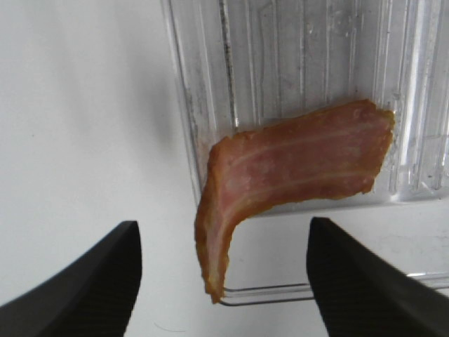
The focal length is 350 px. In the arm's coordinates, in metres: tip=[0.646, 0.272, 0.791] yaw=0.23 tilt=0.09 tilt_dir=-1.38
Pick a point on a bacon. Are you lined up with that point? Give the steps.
Bacon: at (325, 154)
Spot straight below the gripper: (222, 227)
Gap right in the image: about 0.049 m
Gap up in the image: about 0.010 m
Image right, in the arm's axes = (cos(yaw), sin(yaw)) = (cos(0.23), sin(0.23)) = (0.974, 0.228)
Image up, in the arm's axes = (-sin(yaw), cos(yaw)) = (-0.228, 0.974)
Move = gap right * image right + gap up * image up = 0.049 * (0.974, 0.228) + 0.010 * (-0.228, 0.974) = (0.045, 0.021) m
Target = tip + move = (0.646, 0.272) + (0.045, 0.021) = (0.691, 0.293) m
Length of the move = sqrt(0.045^2 + 0.021^2) = 0.050 m
Lined up (within 0.02 m)? 0.050 >= 0.02, so no
